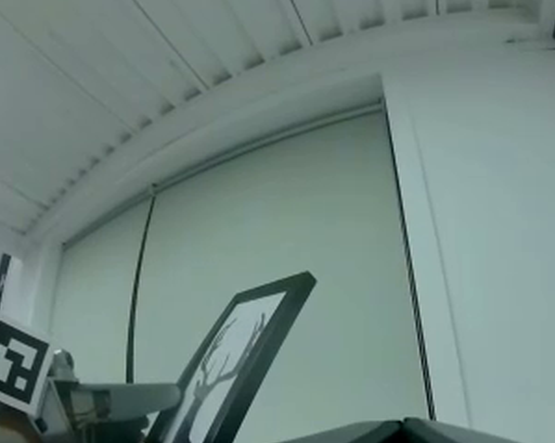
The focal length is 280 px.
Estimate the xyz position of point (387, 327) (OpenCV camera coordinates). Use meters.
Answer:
(0.357, 0.361, 0.867)

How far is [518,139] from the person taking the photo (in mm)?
741

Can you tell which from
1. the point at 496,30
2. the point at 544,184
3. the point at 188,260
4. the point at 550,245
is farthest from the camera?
the point at 188,260

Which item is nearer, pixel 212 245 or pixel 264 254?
pixel 264 254

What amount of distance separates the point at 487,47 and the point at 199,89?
5.350 feet

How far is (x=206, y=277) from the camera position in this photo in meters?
1.503

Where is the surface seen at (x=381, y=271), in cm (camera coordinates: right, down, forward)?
(37.0, 17.8, 97.3)

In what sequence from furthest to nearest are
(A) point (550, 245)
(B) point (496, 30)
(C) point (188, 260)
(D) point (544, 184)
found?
(C) point (188, 260) → (B) point (496, 30) → (D) point (544, 184) → (A) point (550, 245)

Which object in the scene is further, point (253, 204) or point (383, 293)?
point (253, 204)

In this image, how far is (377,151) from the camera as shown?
4.103 feet

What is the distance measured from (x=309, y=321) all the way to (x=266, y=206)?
2.090 ft

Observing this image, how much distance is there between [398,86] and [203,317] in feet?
4.591

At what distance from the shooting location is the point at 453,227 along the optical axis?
0.737 metres

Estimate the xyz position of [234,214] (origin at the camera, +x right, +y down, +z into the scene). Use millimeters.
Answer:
(-223, -40, 1584)

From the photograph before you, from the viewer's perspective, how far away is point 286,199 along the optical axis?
4.651 ft

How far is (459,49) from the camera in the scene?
1115mm

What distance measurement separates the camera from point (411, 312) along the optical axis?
837 mm

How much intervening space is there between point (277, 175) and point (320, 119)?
387 millimetres

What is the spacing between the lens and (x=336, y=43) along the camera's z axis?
1469mm

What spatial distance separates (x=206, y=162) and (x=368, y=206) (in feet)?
3.960

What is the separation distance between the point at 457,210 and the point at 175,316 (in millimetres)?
1454

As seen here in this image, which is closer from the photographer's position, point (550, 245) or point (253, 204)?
point (550, 245)

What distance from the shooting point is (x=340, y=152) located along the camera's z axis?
4.499 feet
